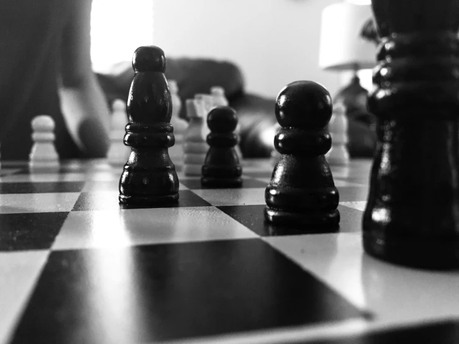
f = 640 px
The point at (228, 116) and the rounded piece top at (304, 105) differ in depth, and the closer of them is the rounded piece top at (304, 105).
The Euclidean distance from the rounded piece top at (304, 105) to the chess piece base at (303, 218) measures 2.8 centimeters.
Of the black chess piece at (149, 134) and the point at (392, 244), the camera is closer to the point at (392, 244).
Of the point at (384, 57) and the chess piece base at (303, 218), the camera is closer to the point at (384, 57).
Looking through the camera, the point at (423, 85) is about 13.1 centimeters away.
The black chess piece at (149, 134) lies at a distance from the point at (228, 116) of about 5.1 centimeters.
